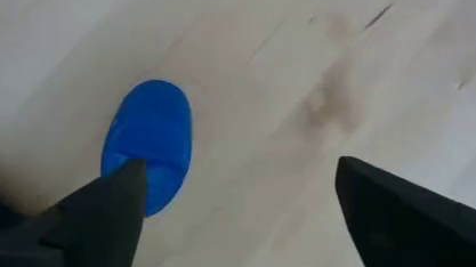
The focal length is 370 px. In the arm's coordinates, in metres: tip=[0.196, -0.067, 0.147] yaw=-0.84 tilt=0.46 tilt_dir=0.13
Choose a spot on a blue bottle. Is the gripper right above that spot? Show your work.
Blue bottle: at (150, 142)
Spot straight below the gripper: (183, 154)
Gap right in the picture ≈ -0.017 m
Gap up in the picture ≈ 0.007 m
Picture right, in the arm's axes = (cos(yaw), sin(yaw)) = (cos(-0.84), sin(-0.84)) = (0.667, -0.745)
Picture up, in the arm's axes = (-sin(yaw), cos(yaw)) = (0.745, 0.667)
Move = gap right × picture right + gap up × picture up = -0.017 × (0.667, -0.745) + 0.007 × (0.745, 0.667) = (-0.006, 0.017) m
Goal = tip + move = (0.196, -0.067) + (-0.006, 0.017) = (0.190, -0.050) m
Length of the move = √((-0.006)² + 0.017²) = 0.018 m
Lined up (within 0.02 m)? 0.018 < 0.02, so yes
